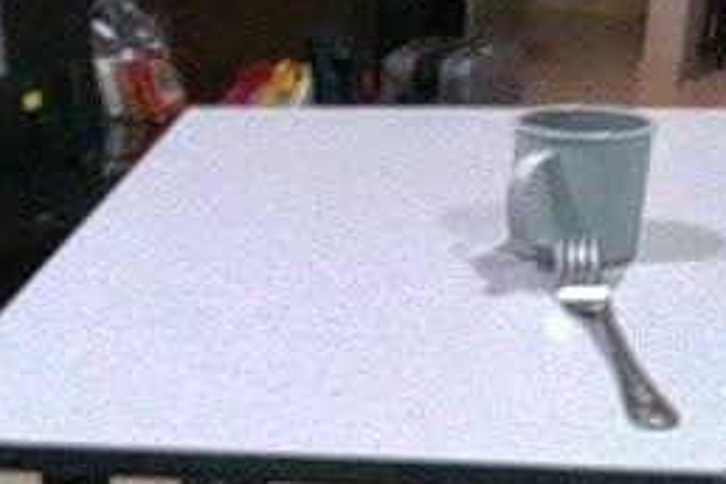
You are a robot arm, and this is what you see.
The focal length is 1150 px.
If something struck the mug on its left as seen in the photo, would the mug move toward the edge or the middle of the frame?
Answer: The edge
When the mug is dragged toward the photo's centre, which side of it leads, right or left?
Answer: Left
